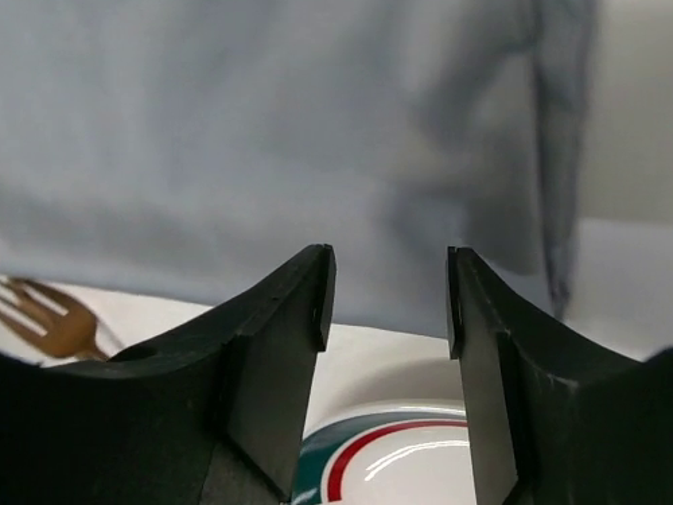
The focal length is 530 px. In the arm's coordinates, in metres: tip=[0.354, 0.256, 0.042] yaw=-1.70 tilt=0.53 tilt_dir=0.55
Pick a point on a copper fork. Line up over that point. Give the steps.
Copper fork: pixel (69, 333)
Going straight down, the gripper lands at: (415, 221)
Error right in the picture ≈ -0.179 m
Error up in the picture ≈ -0.096 m
Picture right, in the arm's axes = (cos(yaw), sin(yaw)) = (cos(-1.70), sin(-1.70)) = (-0.129, -0.992)
Picture up, in the arm's axes = (-sin(yaw), cos(yaw)) = (0.992, -0.129)
Move = error right × picture right + error up × picture up = -0.179 × (-0.129, -0.992) + (-0.096) × (0.992, -0.129) = (-0.072, 0.190) m
New position = tip + move = (0.354, 0.256) + (-0.072, 0.190) = (0.282, 0.446) m
Length of the move = √((-0.072)² + 0.190²) = 0.203 m
Lined up already (within 0.02 m)? 0.203 ≥ 0.02, so no
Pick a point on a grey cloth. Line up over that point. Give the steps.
Grey cloth: pixel (230, 70)
Going straight down, the gripper lands at: (415, 221)
Error right in the picture ≈ -0.062 m
Error up in the picture ≈ 0.043 m
Picture right, in the arm's axes = (cos(yaw), sin(yaw)) = (cos(-1.70), sin(-1.70)) = (-0.129, -0.992)
Picture up, in the arm's axes = (-sin(yaw), cos(yaw)) = (0.992, -0.129)
Move = error right × picture right + error up × picture up = -0.062 × (-0.129, -0.992) + 0.043 × (0.992, -0.129) = (0.051, 0.056) m
New position = tip + move = (0.354, 0.256) + (0.051, 0.056) = (0.405, 0.312) m
Length of the move = √(0.051² + 0.056²) = 0.076 m
Lined up already (within 0.02 m)? 0.076 ≥ 0.02, so no
